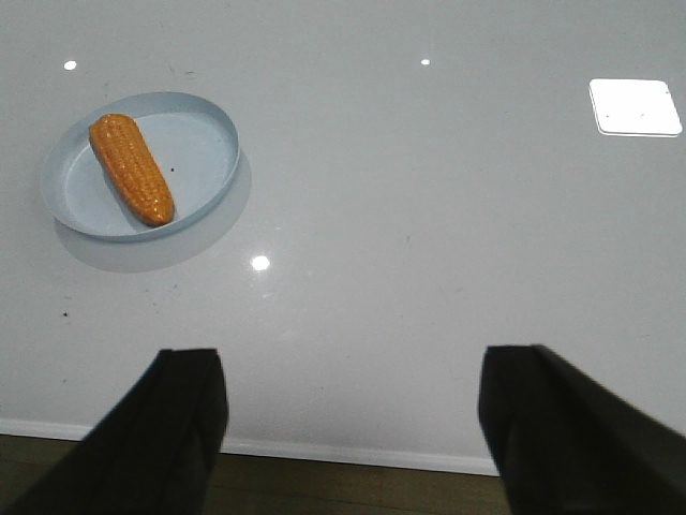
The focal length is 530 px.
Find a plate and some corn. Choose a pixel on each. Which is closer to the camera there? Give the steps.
Plate: at (191, 136), depth ≈ 53.6 cm
Corn: at (118, 142), depth ≈ 48.0 cm
Depths: 48.0 < 53.6
Answer: corn
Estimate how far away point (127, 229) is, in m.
0.474
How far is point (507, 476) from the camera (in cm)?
9.5
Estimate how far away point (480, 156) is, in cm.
50.6
